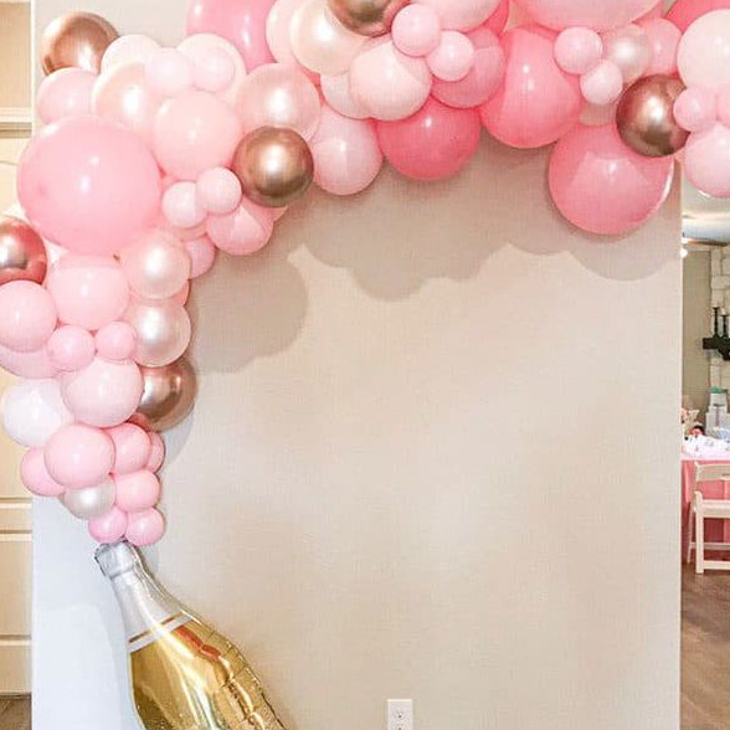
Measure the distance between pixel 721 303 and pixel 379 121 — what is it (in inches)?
406

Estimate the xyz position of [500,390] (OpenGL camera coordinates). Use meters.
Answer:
(0.36, -0.07, -2.44)

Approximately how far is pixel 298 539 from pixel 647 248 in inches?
46.8

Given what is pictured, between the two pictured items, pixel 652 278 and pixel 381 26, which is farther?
pixel 652 278

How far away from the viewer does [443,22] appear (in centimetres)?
174

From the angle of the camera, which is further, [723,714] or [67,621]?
[723,714]

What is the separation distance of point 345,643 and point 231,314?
36.0 inches

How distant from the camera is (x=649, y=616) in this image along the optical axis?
2.45m

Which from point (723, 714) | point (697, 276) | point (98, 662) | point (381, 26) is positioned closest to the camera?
point (381, 26)

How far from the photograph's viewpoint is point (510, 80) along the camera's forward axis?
1910 mm

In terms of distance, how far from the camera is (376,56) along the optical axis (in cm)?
179

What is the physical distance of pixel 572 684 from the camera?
8.04 feet

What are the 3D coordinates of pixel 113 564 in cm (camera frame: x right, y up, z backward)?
(-60, -47, -223)

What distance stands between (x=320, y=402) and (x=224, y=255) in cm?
46

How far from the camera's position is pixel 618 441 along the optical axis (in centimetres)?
243

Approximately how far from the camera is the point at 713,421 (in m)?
11.1

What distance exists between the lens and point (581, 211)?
223 centimetres

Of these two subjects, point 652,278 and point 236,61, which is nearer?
point 236,61

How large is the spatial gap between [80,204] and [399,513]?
114 centimetres

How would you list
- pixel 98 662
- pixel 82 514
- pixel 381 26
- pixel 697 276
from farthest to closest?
pixel 697 276 > pixel 98 662 > pixel 82 514 > pixel 381 26

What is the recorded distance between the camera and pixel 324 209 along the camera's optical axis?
2431mm

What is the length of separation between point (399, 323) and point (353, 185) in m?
0.43

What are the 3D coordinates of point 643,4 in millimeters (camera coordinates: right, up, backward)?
(545, 705, -1804)
